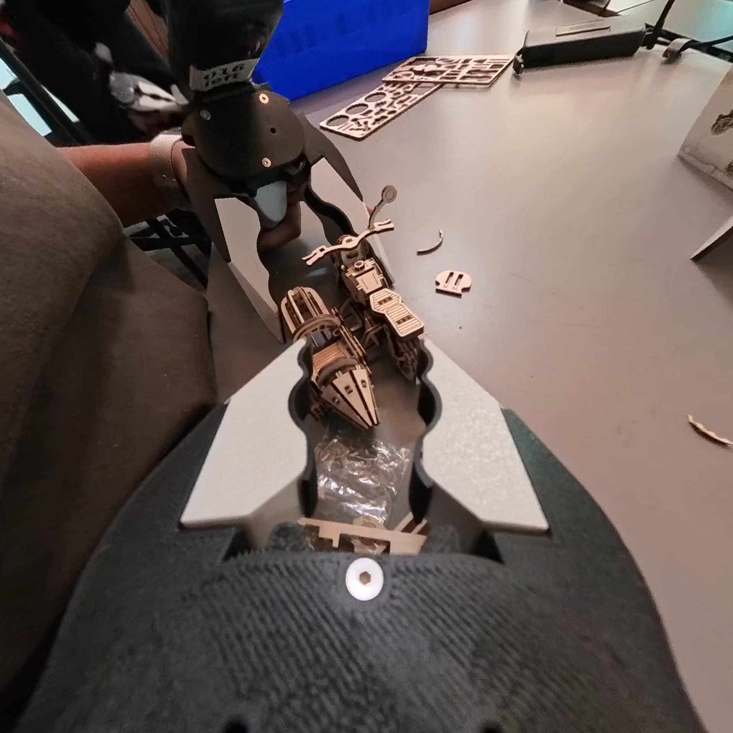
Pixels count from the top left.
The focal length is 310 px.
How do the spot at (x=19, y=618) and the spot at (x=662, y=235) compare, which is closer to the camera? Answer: the spot at (x=19, y=618)
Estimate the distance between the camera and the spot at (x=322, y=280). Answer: 27.4 cm
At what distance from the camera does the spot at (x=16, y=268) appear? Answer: 12.6 cm
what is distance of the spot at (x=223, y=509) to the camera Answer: 6.4 cm
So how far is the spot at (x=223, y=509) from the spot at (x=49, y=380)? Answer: 12.1 cm
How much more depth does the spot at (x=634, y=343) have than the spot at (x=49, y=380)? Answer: 6.5 cm
